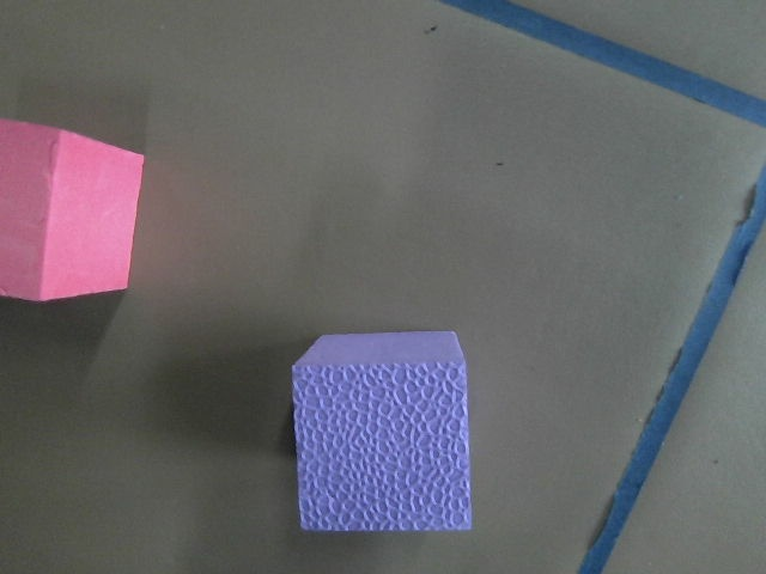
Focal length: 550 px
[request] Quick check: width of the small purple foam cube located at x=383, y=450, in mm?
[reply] 62 mm
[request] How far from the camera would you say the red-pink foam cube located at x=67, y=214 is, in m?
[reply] 0.205 m
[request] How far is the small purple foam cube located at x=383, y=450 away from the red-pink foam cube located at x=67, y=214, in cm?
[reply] 14.5 cm
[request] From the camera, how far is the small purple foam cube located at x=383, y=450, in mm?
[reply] 197 mm
